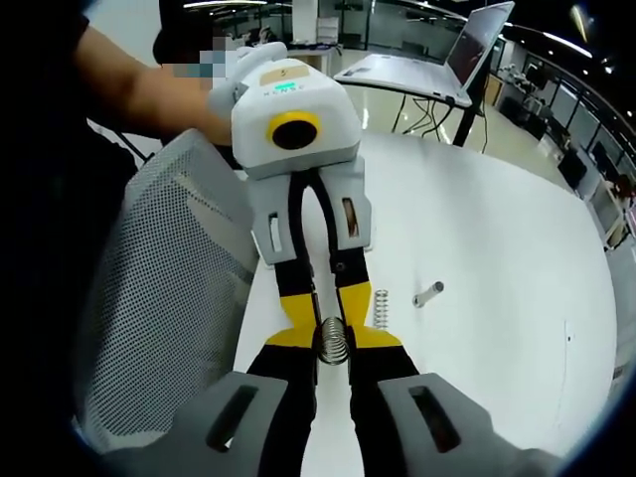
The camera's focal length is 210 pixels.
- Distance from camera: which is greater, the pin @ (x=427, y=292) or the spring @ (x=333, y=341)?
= pin
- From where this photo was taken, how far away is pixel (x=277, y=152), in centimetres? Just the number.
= 10.3
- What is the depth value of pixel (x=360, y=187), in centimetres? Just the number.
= 13.4
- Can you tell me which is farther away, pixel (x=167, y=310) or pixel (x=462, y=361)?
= pixel (x=462, y=361)
